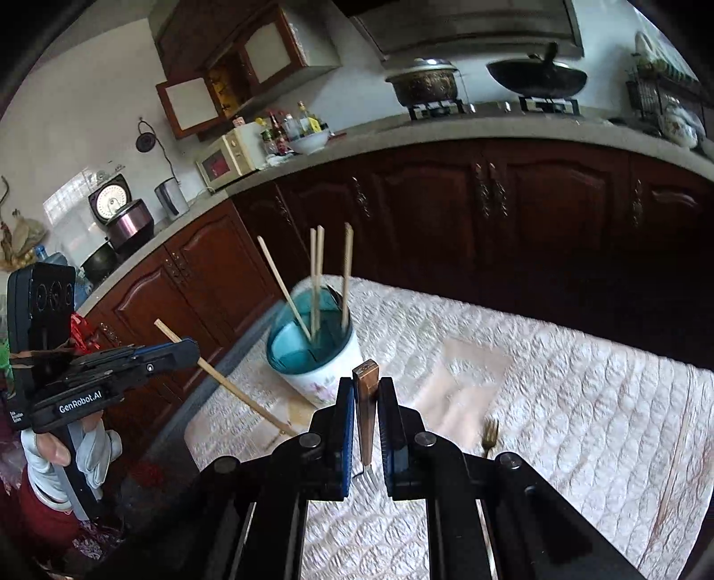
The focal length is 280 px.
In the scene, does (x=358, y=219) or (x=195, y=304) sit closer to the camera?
(x=358, y=219)

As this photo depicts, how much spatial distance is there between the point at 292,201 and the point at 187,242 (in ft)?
1.815

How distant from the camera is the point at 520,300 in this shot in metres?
0.787

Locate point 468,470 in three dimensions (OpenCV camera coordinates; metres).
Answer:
(0.032, 0.045, 0.068)

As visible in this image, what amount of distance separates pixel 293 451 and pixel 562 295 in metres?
0.887

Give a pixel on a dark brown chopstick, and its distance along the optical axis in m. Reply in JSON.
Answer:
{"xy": [367, 415], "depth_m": 0.123}

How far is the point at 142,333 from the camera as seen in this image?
0.965m

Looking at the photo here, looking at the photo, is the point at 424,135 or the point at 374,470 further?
the point at 424,135

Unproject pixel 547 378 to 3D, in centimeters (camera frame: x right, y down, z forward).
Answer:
(23.3, 7.5, 27.9)

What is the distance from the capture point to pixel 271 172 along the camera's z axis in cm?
94.6

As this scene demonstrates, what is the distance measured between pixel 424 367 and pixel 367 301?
0.160 metres

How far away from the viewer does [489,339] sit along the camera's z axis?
340mm

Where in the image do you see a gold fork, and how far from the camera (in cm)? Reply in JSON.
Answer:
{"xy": [489, 433], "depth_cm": 28.3}

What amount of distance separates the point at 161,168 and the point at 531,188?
6.362 feet

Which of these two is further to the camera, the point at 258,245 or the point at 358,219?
the point at 258,245

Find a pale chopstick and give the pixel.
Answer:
(241, 388)

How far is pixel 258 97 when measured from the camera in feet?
3.357

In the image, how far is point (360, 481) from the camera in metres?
0.290

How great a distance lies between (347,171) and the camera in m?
0.802

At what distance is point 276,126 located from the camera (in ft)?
3.608
